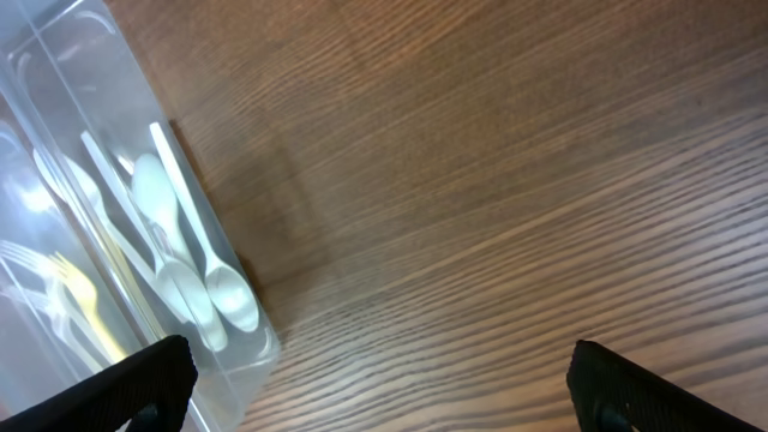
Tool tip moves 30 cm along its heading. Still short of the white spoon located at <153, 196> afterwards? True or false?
false
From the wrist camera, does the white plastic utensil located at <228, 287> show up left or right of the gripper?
left
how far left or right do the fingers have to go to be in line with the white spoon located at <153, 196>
left by 17.2 cm
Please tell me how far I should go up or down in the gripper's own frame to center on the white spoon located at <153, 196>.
down by 3.7 cm
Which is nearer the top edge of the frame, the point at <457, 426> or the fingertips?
the fingertips
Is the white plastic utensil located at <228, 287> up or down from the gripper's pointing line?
down
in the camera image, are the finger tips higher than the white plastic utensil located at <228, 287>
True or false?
false
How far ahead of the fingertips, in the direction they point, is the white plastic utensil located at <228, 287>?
17.3 cm
